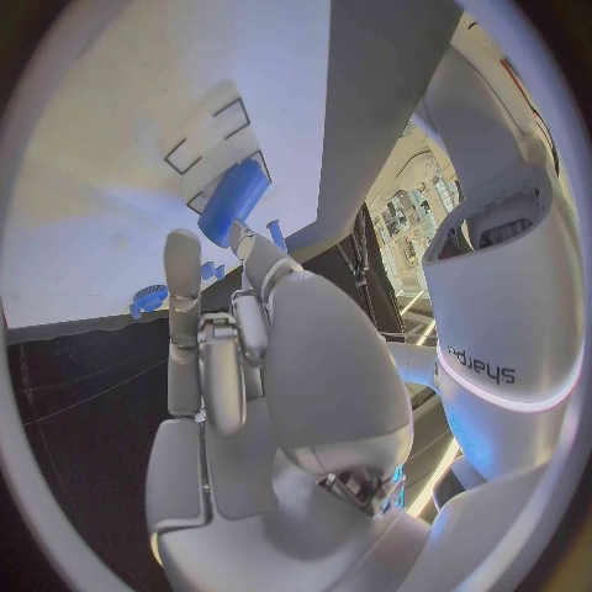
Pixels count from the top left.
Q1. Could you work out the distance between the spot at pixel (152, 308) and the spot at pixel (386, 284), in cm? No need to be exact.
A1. 170cm

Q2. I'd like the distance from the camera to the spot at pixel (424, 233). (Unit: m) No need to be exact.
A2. 2.38m

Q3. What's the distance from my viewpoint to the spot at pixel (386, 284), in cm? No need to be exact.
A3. 146cm

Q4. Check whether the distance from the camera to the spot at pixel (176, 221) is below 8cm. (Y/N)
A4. N

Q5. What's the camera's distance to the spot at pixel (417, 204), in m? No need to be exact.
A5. 2.28m

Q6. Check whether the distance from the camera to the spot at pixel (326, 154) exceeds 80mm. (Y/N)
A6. Y

